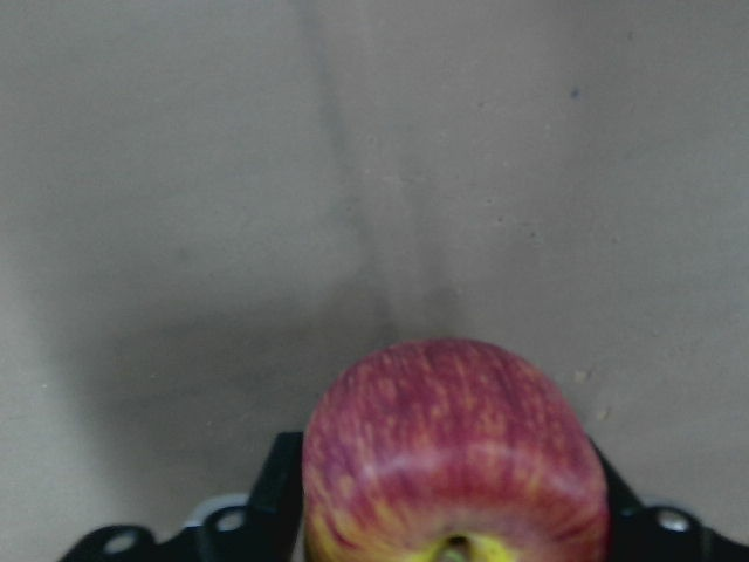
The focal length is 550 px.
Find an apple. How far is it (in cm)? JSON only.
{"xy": [446, 453], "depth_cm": 10.0}
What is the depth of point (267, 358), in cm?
15.7
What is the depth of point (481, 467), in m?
0.100
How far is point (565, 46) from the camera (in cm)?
13.5
